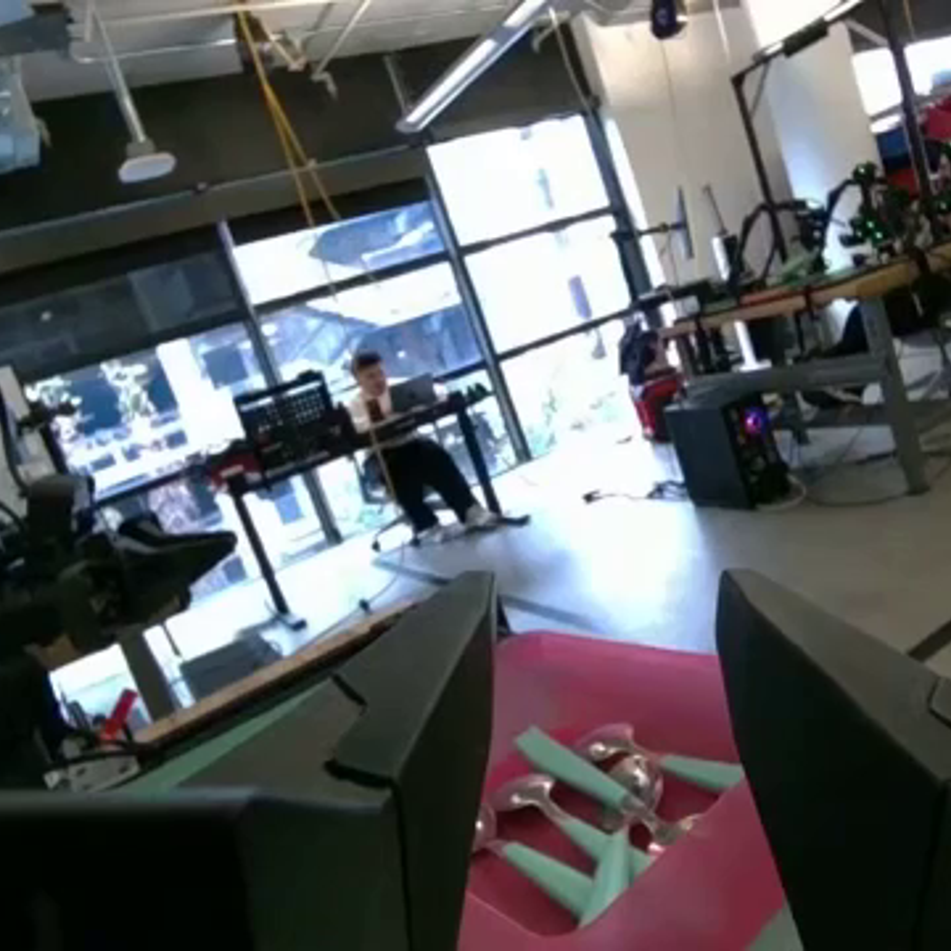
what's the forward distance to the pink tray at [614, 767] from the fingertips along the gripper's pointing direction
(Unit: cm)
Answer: About 28.9 cm, forward only.
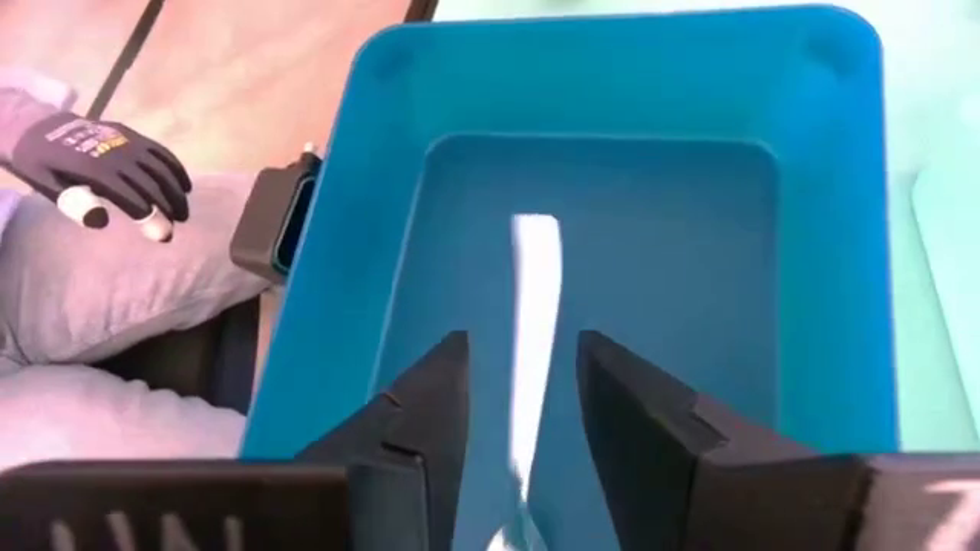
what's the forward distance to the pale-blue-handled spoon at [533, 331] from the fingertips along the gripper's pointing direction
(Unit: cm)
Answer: About 9.7 cm, forward only.
